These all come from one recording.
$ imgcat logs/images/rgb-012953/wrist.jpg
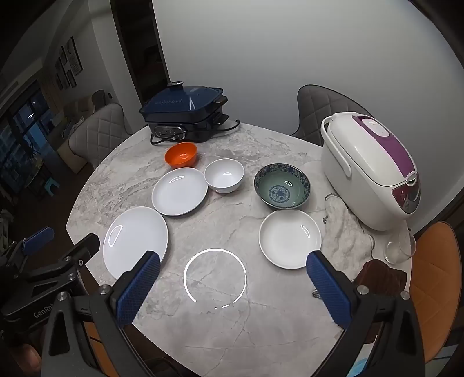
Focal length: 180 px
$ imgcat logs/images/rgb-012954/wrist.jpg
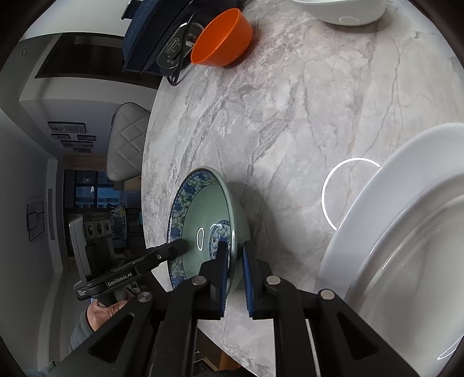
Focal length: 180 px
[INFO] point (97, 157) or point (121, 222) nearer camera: point (121, 222)
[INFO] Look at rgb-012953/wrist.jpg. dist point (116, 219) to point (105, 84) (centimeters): 216.9
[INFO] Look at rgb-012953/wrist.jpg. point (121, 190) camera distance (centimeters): 54.1
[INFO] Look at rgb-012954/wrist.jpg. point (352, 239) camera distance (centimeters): 8.9
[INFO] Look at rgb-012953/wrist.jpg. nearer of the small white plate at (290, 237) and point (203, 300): point (203, 300)
